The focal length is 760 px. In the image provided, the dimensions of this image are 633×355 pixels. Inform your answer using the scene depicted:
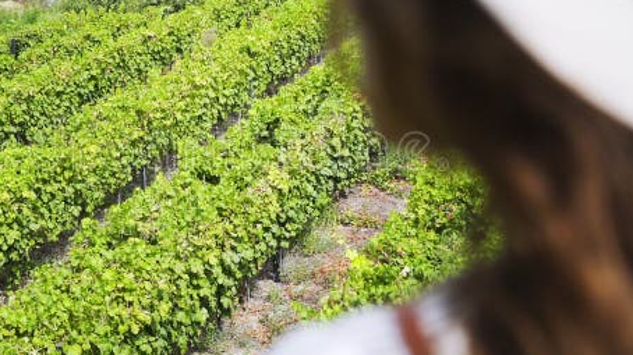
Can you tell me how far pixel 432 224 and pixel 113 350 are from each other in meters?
3.94

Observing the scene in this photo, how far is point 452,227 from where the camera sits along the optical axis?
8994 millimetres

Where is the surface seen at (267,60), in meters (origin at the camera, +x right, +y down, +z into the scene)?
(-1.08, -2.56, 16.44)

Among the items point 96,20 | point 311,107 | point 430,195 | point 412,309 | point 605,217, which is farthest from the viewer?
point 96,20

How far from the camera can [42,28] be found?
22432 millimetres

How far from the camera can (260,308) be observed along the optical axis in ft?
34.3

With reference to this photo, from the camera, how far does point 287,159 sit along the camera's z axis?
11.4 metres

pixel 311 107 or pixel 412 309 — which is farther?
pixel 311 107

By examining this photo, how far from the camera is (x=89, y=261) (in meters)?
8.63

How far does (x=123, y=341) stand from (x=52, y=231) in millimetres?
3940

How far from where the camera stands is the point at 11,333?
768cm

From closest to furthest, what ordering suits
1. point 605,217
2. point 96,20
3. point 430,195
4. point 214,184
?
point 605,217 → point 430,195 → point 214,184 → point 96,20

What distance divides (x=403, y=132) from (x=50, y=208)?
11.2 meters

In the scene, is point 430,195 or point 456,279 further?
point 430,195

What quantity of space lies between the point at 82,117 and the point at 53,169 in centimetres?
247

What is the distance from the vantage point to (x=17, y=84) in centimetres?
1502

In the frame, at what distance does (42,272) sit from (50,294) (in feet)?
2.53

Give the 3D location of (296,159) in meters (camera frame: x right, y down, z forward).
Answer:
(-0.31, -0.28, 11.45)

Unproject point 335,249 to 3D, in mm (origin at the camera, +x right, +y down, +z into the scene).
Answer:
(270, 1085, 11601)

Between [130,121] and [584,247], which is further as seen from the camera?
[130,121]

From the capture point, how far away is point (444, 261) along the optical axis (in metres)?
8.07

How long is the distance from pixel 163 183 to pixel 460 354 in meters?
10.0

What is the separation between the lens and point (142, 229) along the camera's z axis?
30.9 feet
